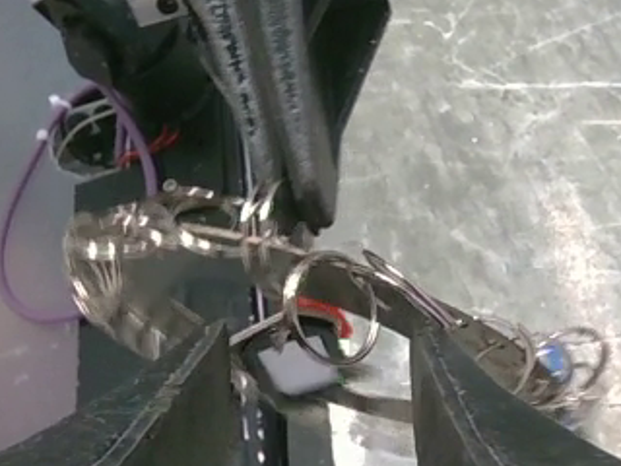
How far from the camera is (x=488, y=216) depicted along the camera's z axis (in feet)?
1.511

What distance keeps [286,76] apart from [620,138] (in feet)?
1.218

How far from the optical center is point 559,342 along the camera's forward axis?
407 millimetres

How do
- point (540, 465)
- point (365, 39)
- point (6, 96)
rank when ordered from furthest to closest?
point (6, 96) > point (365, 39) > point (540, 465)

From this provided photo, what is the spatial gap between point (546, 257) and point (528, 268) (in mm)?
12

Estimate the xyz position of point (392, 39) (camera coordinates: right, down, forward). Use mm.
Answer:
(60, -140, 551)

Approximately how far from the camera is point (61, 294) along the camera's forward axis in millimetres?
519

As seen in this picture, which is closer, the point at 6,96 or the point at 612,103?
the point at 612,103

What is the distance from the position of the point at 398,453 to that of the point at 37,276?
28.1 centimetres

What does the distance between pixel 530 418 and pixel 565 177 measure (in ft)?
1.284

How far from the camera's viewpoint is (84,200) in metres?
0.554

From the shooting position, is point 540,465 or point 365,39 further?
point 365,39

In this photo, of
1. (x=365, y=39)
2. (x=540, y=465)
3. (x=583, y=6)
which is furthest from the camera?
(x=583, y=6)

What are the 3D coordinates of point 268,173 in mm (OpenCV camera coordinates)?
(-8, -11, 146)

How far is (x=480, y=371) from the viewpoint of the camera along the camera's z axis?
11.0cm

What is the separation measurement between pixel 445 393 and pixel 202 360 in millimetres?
40

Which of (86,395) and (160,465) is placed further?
(86,395)

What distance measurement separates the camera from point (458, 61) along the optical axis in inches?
20.67

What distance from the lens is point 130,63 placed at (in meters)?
0.471

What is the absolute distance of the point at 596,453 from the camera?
8.2 cm

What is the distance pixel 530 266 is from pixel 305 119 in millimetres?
321

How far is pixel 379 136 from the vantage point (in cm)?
51.3

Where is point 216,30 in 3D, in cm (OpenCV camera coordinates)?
(-1.8, -3.9, 14.7)
